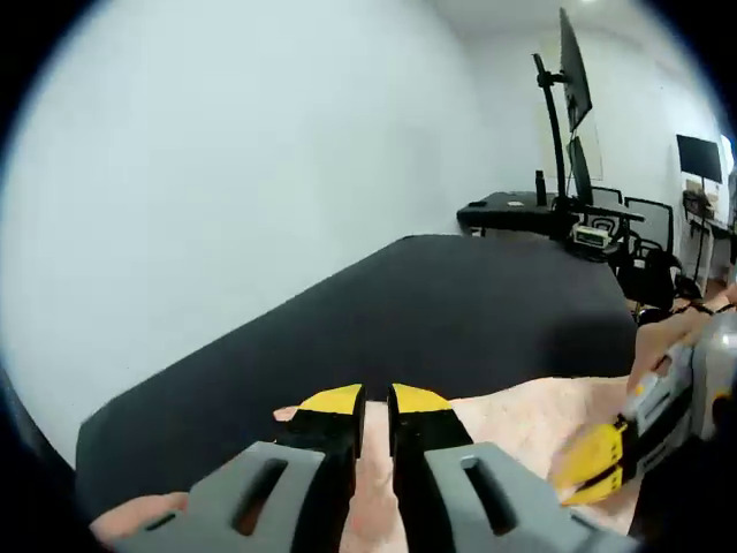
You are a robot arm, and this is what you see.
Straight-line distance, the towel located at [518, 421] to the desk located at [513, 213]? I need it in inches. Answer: ~44.9 inches
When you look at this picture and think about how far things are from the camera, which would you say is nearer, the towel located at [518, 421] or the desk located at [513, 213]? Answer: The towel is nearer.
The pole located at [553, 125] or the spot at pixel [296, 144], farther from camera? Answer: That's the pole located at [553, 125].
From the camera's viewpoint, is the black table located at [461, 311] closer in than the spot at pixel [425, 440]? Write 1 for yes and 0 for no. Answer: 0
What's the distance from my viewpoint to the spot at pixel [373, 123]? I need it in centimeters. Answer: The depth is 69.8 centimeters.
